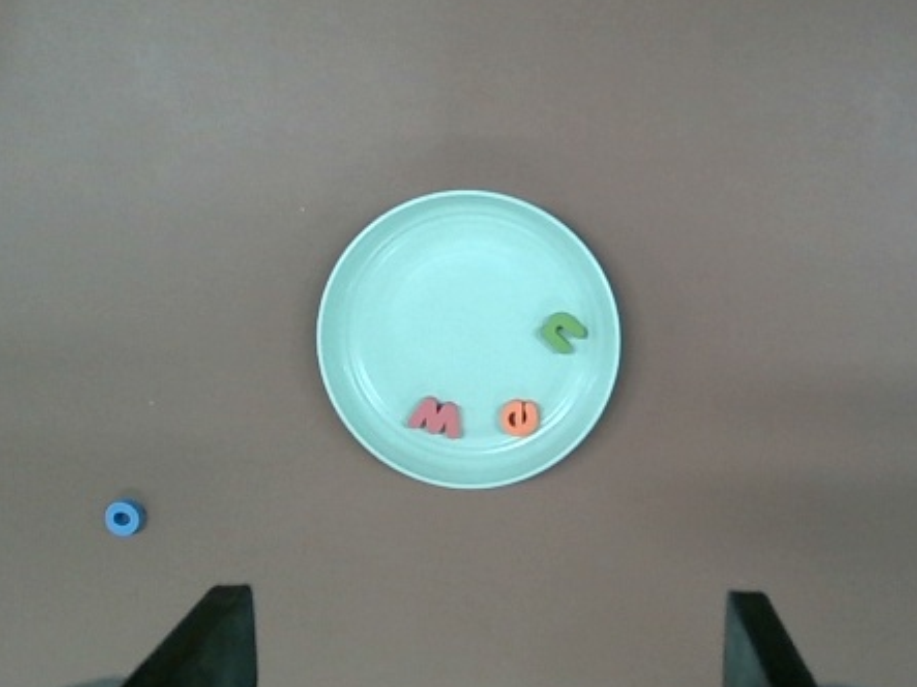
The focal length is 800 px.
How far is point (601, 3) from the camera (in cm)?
51.5
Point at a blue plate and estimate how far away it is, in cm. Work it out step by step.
Location: (441, 294)
Opposite edges: (317, 339), (619, 339)
Apparent size = 619 - 317 = 302 px
True size ≈ 19.8 cm
Depth = focal length · true size / apparent size = 800 · 19.8 / 302 = 52.5 cm
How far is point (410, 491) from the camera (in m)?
0.565
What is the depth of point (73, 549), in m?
0.579
